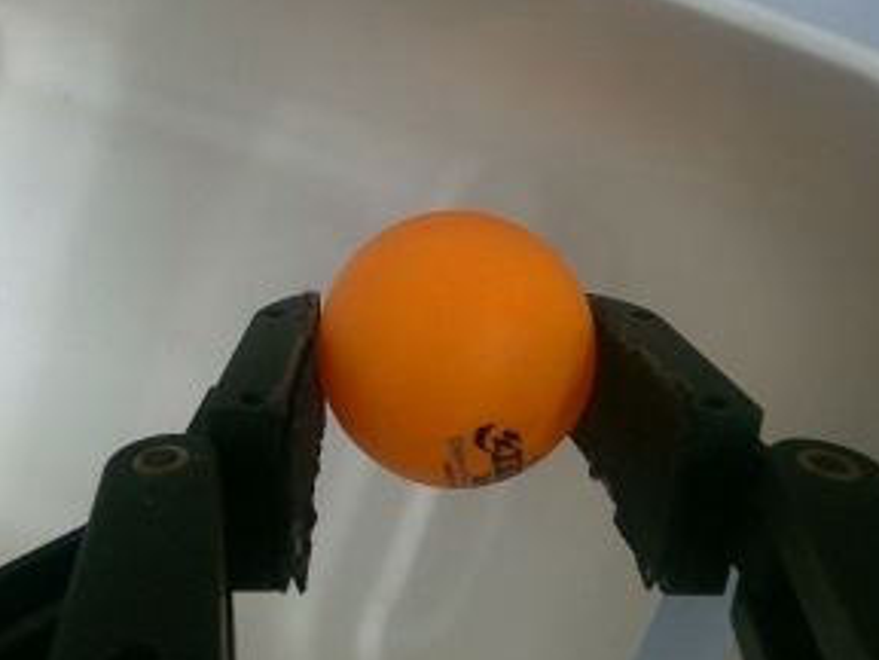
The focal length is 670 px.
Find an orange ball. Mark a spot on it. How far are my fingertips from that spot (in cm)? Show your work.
Where the fingertips would meet: at (450, 349), depth ≈ 11.4 cm
Orange ball: at (459, 334), depth ≈ 7.6 cm
Ahead = object depth - fingertip depth = 7.6 - 11.4 = -3.8 cm
Right of the fingertips ≈ -0.2 cm
Down from the fingertips ≈ -0.4 cm
Total distance = √(ahead² + right² + down²) = √((-3.8)² + (-0.2)² + (-0.4)²) = 3.8 cm
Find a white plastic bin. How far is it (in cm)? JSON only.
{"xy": [90, 135], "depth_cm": 20.8}
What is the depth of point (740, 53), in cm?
19.3
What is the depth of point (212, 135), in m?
0.203
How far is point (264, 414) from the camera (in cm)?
7.1
